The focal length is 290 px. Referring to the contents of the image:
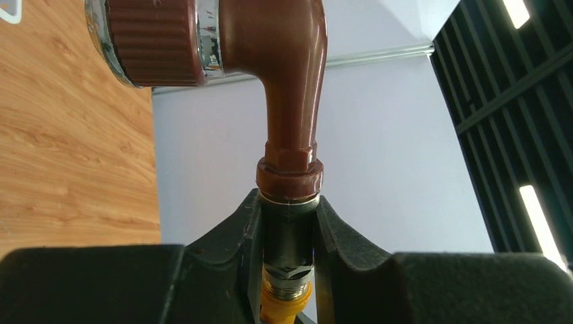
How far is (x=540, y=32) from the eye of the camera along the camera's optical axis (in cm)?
207.2

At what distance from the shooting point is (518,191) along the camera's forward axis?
2265 mm

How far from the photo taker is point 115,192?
595 millimetres

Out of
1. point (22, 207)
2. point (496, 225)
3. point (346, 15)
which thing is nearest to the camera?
point (22, 207)

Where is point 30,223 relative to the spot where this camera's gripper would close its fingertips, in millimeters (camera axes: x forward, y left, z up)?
(234, 346, -59)

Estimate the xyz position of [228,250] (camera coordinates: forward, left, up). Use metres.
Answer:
(0.077, 0.017, -0.023)

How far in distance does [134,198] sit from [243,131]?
0.389 m

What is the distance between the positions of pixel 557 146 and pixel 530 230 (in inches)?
26.51

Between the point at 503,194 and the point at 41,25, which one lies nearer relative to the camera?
the point at 41,25

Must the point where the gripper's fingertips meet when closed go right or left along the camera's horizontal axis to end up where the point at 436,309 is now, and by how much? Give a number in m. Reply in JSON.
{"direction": "right", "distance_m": 0.016}

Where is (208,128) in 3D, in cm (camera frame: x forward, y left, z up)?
(94.0, 26.8, 11.8)

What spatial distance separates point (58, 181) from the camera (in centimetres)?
44.5

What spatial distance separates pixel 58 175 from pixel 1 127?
104 millimetres

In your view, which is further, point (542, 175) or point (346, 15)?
point (542, 175)

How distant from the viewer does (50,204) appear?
1.382 ft

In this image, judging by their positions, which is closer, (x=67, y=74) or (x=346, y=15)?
(x=67, y=74)

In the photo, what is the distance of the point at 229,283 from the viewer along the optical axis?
0.187 ft

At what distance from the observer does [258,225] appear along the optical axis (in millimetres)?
104

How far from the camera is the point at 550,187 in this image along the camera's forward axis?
211.3cm

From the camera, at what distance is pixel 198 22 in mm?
81

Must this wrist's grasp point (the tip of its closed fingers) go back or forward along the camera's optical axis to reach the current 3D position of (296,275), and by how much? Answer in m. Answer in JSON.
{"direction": "back", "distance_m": 0.020}

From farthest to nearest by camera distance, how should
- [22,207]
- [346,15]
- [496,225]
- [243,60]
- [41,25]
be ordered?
[496,225] > [346,15] > [41,25] > [22,207] > [243,60]

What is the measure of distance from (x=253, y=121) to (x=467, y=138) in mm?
2500

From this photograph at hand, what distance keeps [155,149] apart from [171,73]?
0.832 meters

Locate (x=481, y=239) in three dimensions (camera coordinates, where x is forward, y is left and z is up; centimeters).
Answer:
(86.1, -56.6, -22.4)

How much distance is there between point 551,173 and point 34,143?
2749mm

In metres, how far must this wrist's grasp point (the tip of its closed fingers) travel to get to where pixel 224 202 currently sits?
0.767
